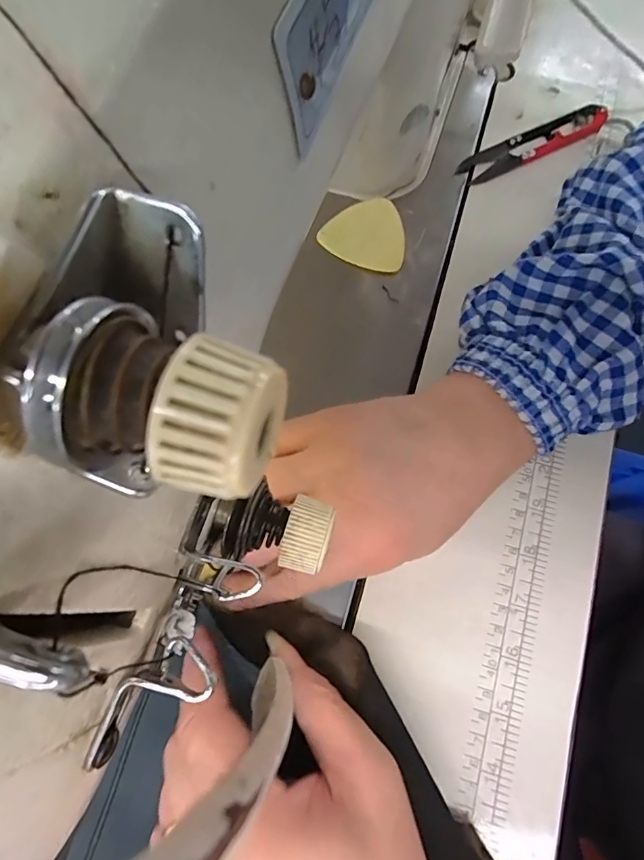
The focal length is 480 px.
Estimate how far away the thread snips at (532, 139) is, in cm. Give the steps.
Edges: (454, 174), (606, 108)
Actual span: about 11.2 cm
Apparent span = sqrt((606 - 454)^2 + (174 - 108)^2) = 166 px
Distance from the camera = focal length * actual span / apparent span = 480 * 11.2 / 166 = 32.4 cm
